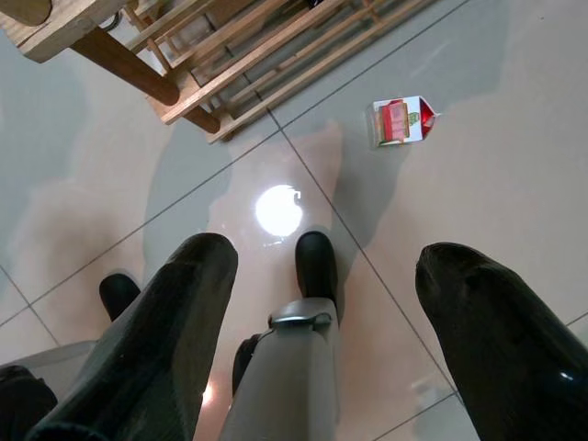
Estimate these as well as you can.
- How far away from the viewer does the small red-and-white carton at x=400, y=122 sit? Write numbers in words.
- Fifty-seven centimetres.
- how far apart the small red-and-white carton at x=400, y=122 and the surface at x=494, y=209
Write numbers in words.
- Twenty-four centimetres.
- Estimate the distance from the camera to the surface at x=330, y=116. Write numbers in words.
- Sixty-four centimetres.
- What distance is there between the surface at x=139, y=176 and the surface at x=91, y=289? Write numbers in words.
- Twenty-four centimetres.
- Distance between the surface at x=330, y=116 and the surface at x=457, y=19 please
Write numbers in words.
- Twenty-seven centimetres.
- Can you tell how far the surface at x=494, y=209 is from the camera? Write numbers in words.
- Sixty-four centimetres.
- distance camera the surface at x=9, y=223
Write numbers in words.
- Seventy centimetres.
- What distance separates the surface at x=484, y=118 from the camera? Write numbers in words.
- Sixty-three centimetres.
